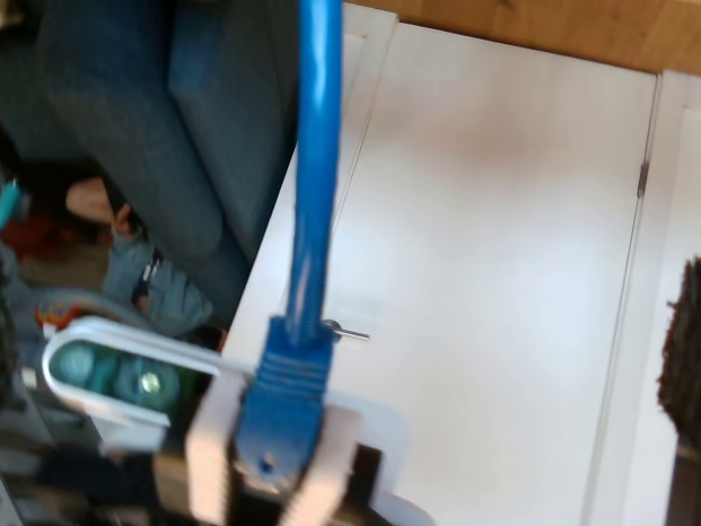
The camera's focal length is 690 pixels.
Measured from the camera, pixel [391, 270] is 1.73 m away.
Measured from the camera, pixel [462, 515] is 1.52 m away.
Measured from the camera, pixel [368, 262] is 1.74 m away.
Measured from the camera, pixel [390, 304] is 1.70 m away.
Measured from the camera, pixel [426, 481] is 1.55 m away.
